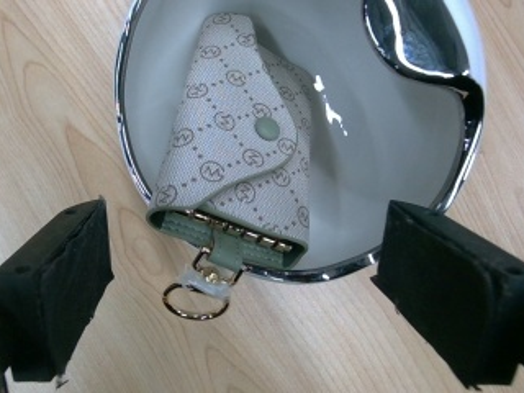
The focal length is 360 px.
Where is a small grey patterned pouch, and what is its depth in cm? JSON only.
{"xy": [230, 198], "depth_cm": 12.5}
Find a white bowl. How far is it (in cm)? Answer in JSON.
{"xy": [402, 100], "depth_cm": 13.8}
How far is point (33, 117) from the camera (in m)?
0.201
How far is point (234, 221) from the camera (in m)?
0.126
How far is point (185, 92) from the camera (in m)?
0.142
